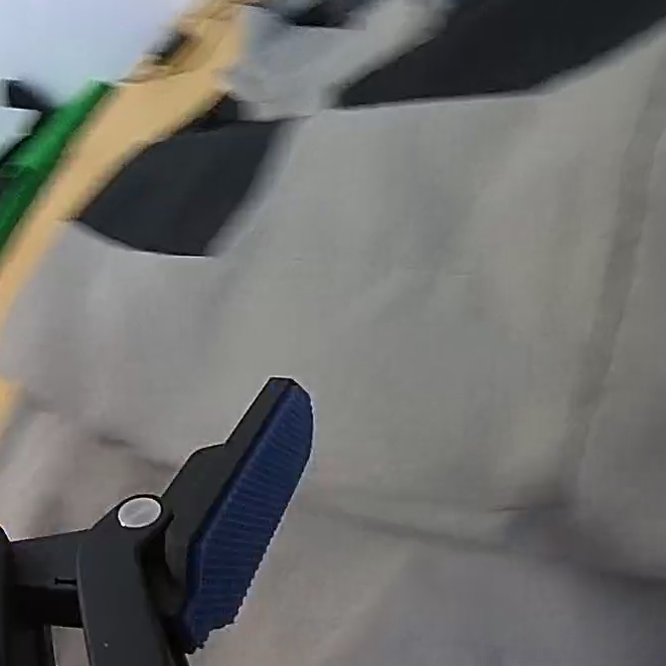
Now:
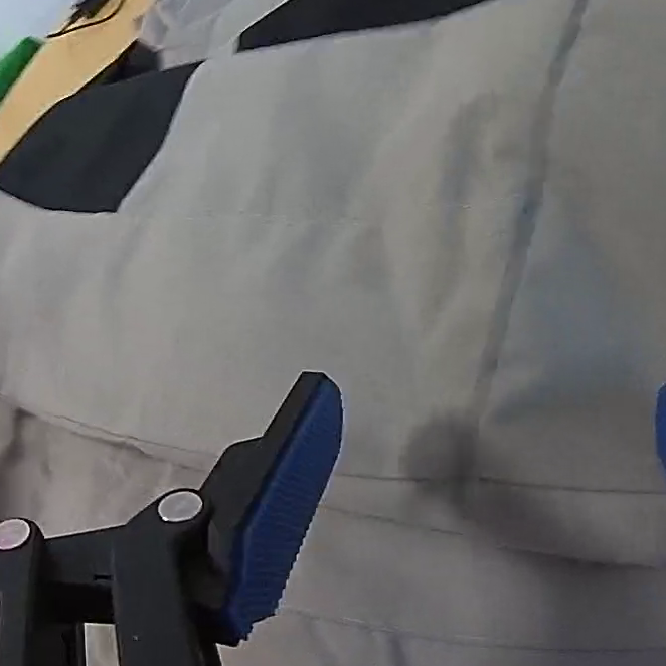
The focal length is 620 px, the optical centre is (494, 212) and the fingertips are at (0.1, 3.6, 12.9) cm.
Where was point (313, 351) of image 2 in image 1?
[419, 390]
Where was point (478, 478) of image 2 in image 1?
[572, 505]
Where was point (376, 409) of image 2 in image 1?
[474, 441]
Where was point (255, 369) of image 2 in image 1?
[364, 406]
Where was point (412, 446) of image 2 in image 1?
[510, 475]
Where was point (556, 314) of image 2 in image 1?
[650, 362]
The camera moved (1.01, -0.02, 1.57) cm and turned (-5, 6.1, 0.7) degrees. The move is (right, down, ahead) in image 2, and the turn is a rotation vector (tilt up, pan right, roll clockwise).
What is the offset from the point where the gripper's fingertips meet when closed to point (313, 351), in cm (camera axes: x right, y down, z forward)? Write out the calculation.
Match in image 1: (419, 390)
Lens distortion: too large to triangulate
Estimated depth ≈ 17.6 cm
Right of the camera ≈ -5.4 cm
Down from the camera ≈ 4.1 cm
From the fingertips = (right, down, depth) - fingertips = (-5.4, 4.1, 17.6) - (0.1, 3.6, 12.9) = (-5.5, 0.5, 4.7) cm
Between the fingers? no
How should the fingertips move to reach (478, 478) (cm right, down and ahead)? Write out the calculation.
Match in image 1: (572, 505)
Lens distortion: too large to triangulate
Estimated depth ≈ 13.5 cm
Right of the camera ≈ -0.4 cm
Down from the camera ≈ 6.2 cm
From the fingertips = (right, down, depth) - fingertips = (-0.4, 6.2, 13.5) - (0.1, 3.6, 12.9) = (-0.5, 2.6, 0.6) cm
Between the fingers? no
